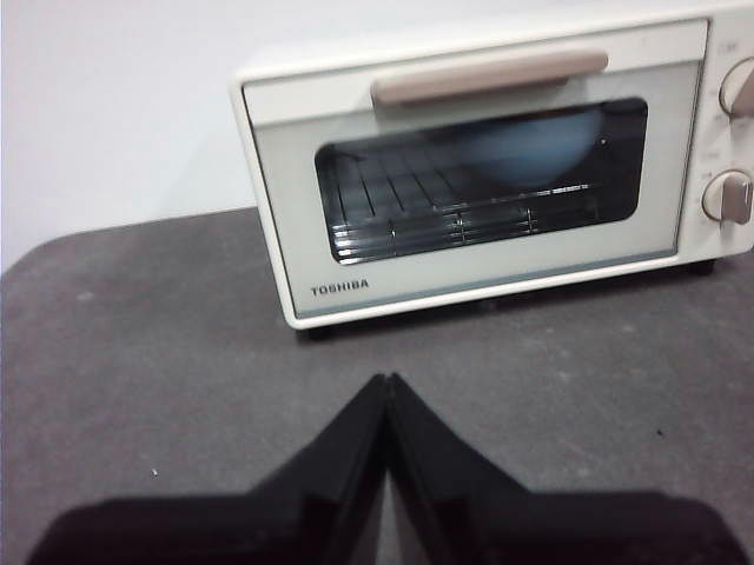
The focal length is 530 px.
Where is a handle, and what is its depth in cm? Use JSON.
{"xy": [498, 75], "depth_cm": 30.5}
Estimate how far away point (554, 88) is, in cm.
33.6
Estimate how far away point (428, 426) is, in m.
0.101
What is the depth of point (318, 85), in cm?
31.4
